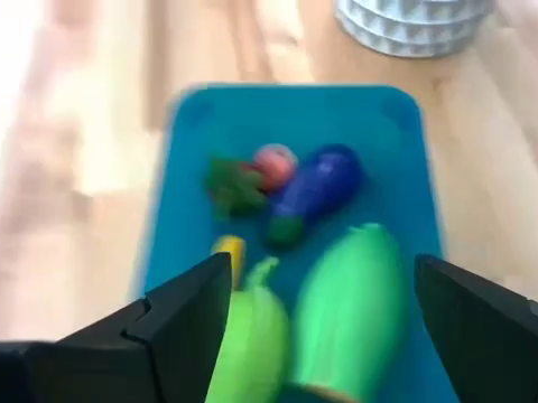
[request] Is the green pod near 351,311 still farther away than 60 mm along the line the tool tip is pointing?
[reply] no
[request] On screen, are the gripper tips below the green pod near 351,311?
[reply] no
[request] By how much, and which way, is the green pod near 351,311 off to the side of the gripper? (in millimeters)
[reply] right: 16 mm
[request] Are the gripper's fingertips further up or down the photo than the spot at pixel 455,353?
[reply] up
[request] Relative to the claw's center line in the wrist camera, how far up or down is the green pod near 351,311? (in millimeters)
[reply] down: 44 mm
